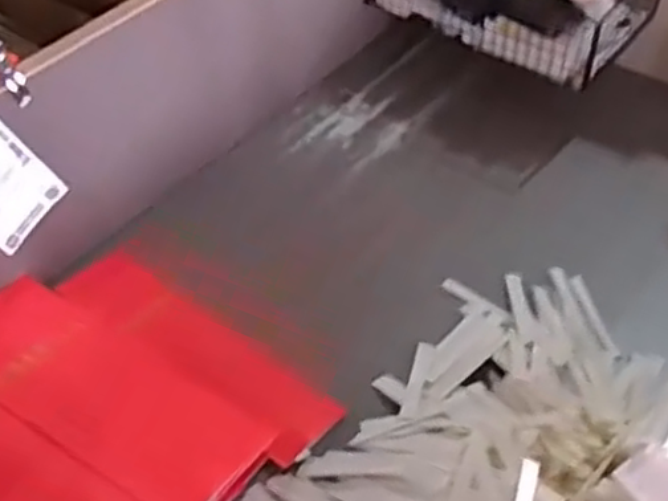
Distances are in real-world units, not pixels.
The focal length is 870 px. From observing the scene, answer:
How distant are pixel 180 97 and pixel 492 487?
437mm

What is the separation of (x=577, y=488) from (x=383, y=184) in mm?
376

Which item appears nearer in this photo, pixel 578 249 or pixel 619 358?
pixel 619 358

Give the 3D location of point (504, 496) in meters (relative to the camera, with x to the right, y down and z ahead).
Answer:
(0.111, 0.161, 0.569)

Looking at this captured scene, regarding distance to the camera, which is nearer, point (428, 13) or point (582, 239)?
point (582, 239)

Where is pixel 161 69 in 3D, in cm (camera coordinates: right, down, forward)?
(-15.1, -15.6, 75.8)

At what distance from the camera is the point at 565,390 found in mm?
655

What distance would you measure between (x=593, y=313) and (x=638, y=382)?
0.292ft

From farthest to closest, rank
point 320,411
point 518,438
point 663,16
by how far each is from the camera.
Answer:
1. point 663,16
2. point 320,411
3. point 518,438

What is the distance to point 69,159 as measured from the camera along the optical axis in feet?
2.41

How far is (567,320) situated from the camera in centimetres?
74.5

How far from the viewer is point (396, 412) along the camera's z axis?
677 mm

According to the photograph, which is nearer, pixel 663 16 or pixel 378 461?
pixel 378 461

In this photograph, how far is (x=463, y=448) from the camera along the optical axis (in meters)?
0.61

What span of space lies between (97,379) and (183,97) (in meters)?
0.28

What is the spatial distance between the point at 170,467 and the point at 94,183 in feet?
0.93

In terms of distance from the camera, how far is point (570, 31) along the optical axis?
85.5 centimetres

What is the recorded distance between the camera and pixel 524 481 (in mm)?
567

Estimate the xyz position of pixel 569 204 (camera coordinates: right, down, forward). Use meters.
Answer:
(0.227, -0.043, 0.871)

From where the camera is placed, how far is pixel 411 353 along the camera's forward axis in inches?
28.76

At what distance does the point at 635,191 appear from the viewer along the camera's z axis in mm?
887

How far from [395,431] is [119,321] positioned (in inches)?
9.63

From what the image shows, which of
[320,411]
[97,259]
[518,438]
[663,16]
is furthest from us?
[663,16]
